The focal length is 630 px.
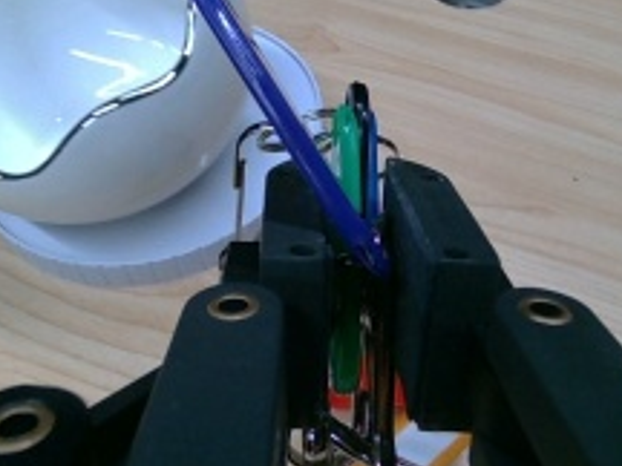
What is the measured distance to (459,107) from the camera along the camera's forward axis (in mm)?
312

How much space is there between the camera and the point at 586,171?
0.285 meters

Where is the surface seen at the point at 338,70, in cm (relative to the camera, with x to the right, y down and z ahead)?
(1.5, -8.8, 33.3)

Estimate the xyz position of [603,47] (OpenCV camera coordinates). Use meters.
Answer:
(0.159, -0.101, 0.334)

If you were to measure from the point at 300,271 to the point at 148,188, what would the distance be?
0.158 metres

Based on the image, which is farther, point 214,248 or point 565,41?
point 565,41

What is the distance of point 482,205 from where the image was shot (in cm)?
27.6

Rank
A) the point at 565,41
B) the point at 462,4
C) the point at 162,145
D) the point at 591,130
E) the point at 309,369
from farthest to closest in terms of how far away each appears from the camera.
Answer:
the point at 462,4
the point at 565,41
the point at 591,130
the point at 162,145
the point at 309,369

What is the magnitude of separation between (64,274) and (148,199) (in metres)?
0.060

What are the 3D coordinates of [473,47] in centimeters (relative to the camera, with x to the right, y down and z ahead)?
(8.9, -10.2, 33.8)

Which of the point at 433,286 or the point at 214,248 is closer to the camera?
the point at 433,286

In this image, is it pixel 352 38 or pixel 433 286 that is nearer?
pixel 433 286

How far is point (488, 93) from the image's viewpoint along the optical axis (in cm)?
31.7

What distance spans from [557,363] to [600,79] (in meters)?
0.301

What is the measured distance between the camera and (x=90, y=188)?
209mm

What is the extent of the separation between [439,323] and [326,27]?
0.305m

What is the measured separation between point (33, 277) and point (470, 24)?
0.868ft

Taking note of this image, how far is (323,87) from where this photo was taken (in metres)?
0.325

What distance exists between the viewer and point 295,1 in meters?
0.370

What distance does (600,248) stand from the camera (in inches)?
10.25

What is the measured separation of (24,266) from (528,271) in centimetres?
21.1

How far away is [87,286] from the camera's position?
0.261 m

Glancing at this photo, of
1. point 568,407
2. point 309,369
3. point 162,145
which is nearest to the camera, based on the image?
point 568,407
